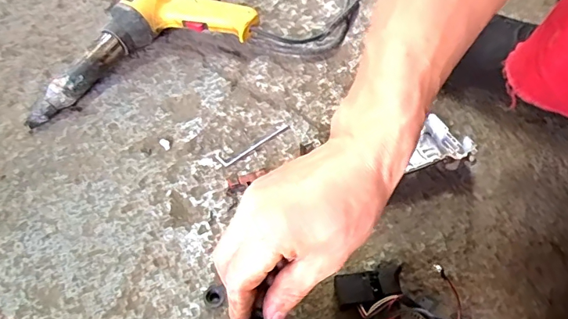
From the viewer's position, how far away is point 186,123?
50.8 cm

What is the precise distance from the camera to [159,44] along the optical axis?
23.17 inches

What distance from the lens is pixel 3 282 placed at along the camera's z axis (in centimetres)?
39.6

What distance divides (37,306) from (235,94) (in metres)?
0.296

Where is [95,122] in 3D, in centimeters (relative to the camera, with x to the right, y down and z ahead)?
(-21.7, -4.3, 51.2)

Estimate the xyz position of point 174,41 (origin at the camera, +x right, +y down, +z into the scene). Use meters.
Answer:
(-0.145, -0.156, 0.593)

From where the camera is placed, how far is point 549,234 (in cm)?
41.8

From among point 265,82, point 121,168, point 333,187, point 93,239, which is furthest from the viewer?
point 265,82

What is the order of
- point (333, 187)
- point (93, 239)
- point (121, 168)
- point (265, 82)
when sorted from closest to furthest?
1. point (333, 187)
2. point (93, 239)
3. point (121, 168)
4. point (265, 82)

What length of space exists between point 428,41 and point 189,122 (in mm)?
299

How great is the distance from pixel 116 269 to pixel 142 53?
0.299m

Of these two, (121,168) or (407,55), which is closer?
(407,55)

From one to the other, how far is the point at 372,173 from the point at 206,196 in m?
0.211

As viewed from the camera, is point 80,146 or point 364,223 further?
point 80,146

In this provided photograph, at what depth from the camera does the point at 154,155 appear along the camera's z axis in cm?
48.0

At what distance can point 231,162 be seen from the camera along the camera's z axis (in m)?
0.474

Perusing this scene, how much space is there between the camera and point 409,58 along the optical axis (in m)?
0.289

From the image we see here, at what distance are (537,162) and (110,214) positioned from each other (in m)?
0.440

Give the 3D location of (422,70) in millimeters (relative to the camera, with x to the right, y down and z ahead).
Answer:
(89, -57, 288)

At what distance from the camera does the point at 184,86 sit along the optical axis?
0.544 meters

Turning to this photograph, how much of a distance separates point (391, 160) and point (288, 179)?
0.069m

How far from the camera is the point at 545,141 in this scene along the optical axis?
48.7cm

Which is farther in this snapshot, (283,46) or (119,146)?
(283,46)
